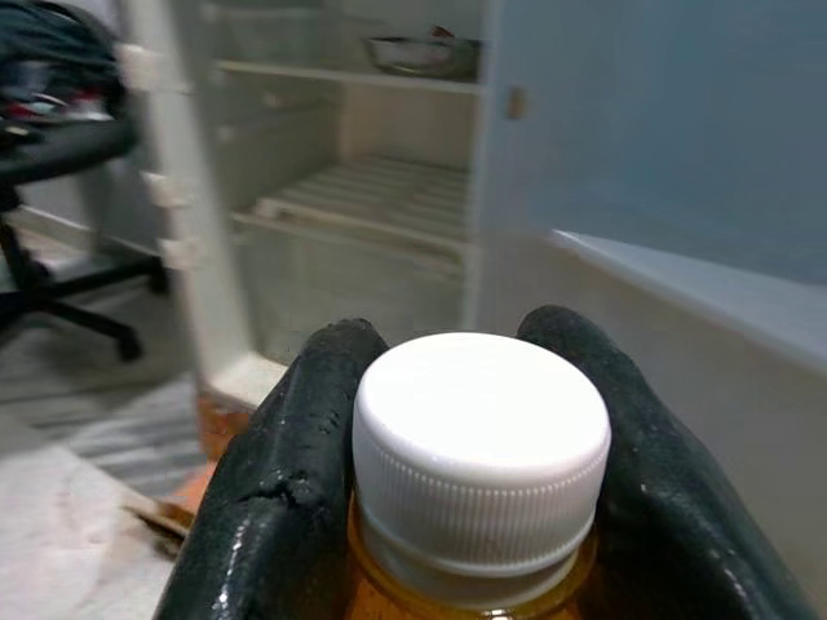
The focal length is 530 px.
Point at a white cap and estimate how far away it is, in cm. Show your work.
Location: (481, 432)
Edges: (354, 455), (606, 455)
Apparent size = 606 - 354 = 252 px
True size ≈ 2.8 cm
Depth = focal length × true size / apparent size = 530 × 2.8 / 252 = 5.9 cm
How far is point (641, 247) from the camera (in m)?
0.24
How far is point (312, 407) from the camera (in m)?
0.06
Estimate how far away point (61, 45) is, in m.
1.01
